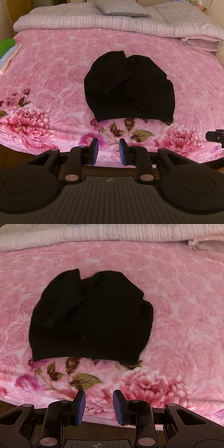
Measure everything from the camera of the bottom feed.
**Question:** I need to know: is the striped grey quilt located at (120, 229) over 0.33m from the camera? (Y/N)
**Answer:** Y

**Question:** I need to know: is the pink floral bed cover located at (197, 322) over 1m from the camera? (Y/N)
**Answer:** N

**Question:** I need to know: is the black garment located at (91, 320) over 1m from the camera? (Y/N)
**Answer:** N

**Question:** I need to know: is point (97, 365) over 0.8m from the camera? (Y/N)
**Answer:** N

**Question:** I need to know: is point (50, 255) over 0.6m from the camera? (Y/N)
**Answer:** Y

**Question:** I need to know: is point (129, 306) over 0.2m from the camera? (Y/N)
**Answer:** Y

